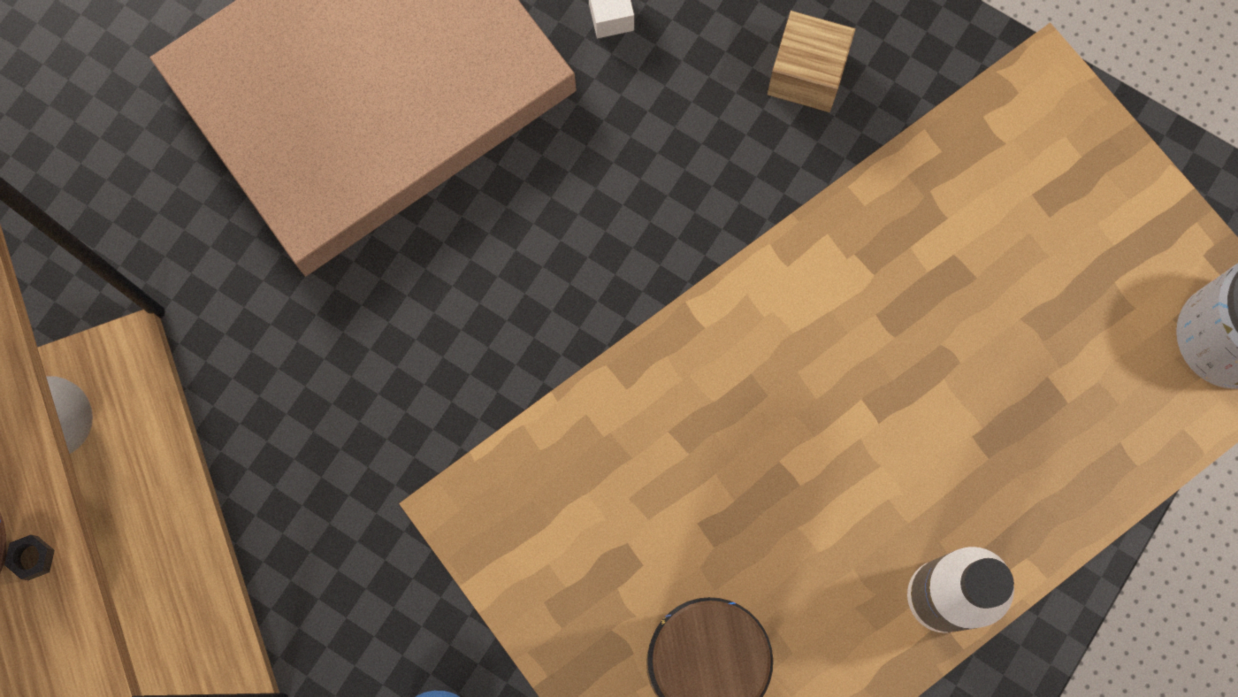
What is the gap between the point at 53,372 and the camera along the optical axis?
1.129 metres

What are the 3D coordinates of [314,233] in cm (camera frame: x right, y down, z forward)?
(-21.7, -8.2, 112.8)

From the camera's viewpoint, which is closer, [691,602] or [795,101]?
[691,602]

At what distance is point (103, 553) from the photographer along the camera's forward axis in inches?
43.38

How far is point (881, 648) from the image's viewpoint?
1.098 meters

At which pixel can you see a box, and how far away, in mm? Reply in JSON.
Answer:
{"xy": [358, 103], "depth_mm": 1148}

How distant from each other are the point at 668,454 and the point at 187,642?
1.175ft

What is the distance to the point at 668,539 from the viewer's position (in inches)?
43.91

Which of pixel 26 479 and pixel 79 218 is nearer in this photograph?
pixel 26 479

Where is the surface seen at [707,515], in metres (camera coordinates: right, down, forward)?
(0.063, 0.118, 1.119)

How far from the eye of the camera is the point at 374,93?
1.150 metres

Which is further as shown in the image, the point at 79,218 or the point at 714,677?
the point at 79,218

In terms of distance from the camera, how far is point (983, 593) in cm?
96.2

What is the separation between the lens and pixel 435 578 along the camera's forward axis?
1113 millimetres

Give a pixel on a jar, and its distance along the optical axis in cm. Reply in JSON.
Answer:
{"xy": [709, 652], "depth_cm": 95.6}

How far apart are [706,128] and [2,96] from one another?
0.530m

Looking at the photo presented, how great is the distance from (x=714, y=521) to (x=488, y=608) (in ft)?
0.558

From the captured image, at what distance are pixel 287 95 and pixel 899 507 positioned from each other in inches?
20.88

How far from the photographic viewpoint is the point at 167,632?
1.090 metres
